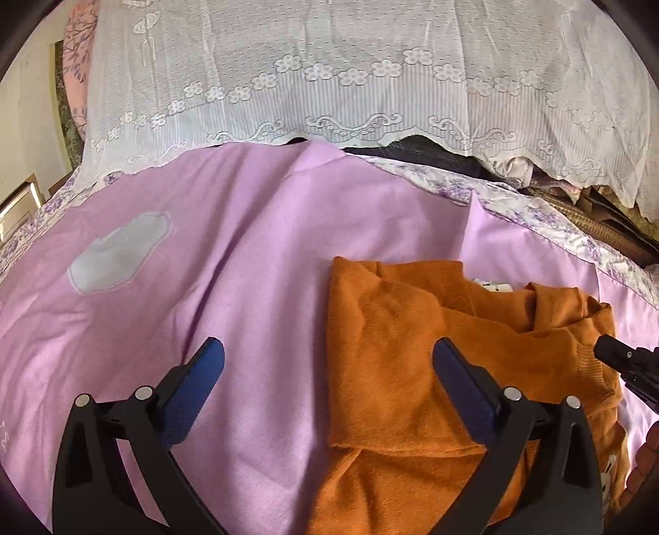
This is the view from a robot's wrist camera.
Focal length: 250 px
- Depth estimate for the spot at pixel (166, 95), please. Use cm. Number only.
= 38.6
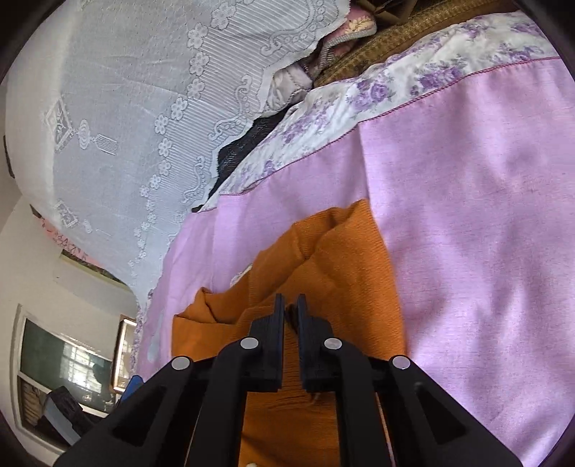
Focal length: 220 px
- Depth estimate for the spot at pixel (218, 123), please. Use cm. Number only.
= 39.2
